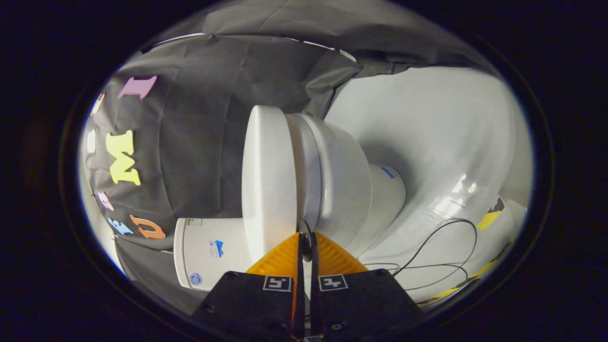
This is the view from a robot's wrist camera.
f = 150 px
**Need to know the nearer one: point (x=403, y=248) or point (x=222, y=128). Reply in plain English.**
Pretty sure it's point (x=403, y=248).

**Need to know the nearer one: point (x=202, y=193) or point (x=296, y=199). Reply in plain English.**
Pretty sure it's point (x=296, y=199).

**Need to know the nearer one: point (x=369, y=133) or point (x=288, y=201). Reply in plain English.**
Pretty sure it's point (x=288, y=201).

